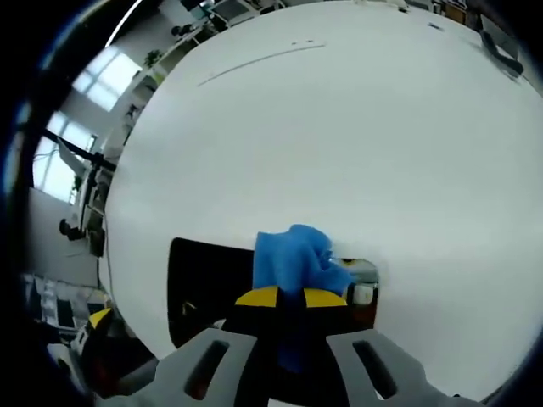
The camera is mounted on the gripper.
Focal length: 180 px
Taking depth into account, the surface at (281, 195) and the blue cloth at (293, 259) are 0.070 meters apart.
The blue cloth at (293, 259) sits 0.109 meters from the camera.
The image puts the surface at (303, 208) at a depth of 0.152 meters.
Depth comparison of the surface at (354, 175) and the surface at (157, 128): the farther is the surface at (157, 128).
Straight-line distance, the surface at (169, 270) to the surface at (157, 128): 0.368 meters.
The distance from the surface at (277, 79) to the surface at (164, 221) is 0.271 meters.
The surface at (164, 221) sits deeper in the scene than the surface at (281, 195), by 0.058 meters.
